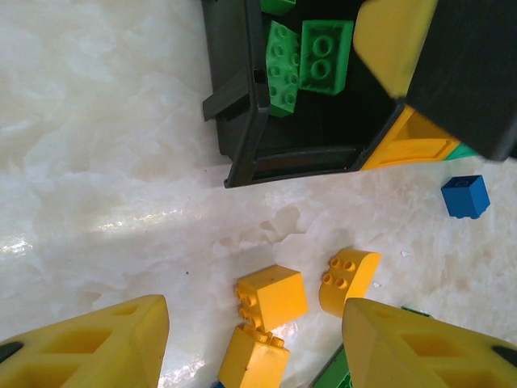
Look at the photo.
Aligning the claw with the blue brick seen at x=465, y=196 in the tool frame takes 238 mm right and 84 mm down.
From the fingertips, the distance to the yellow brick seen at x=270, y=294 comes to 133 mm.
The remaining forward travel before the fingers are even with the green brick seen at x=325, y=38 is 180 mm.
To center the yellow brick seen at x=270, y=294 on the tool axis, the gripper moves 10 mm right and 87 mm down.
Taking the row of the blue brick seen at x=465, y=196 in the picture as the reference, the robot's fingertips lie below it.
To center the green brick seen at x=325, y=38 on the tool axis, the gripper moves 49 mm right and 74 mm up.
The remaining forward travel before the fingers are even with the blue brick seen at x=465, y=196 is 253 mm.
